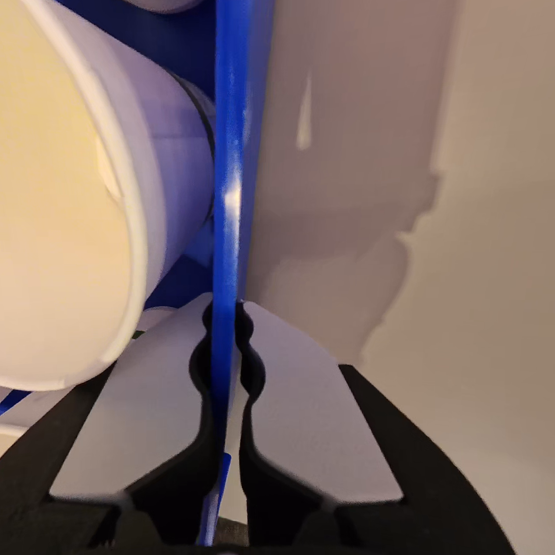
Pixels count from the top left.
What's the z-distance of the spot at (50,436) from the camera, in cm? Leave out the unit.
6.2
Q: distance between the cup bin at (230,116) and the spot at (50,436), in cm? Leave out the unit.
7.0
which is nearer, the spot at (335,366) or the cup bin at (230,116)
cup bin at (230,116)
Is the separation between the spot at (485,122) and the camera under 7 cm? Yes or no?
no
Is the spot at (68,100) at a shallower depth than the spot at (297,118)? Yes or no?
yes
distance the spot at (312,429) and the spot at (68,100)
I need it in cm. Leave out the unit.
8.5
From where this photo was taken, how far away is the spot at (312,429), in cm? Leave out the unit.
7.3
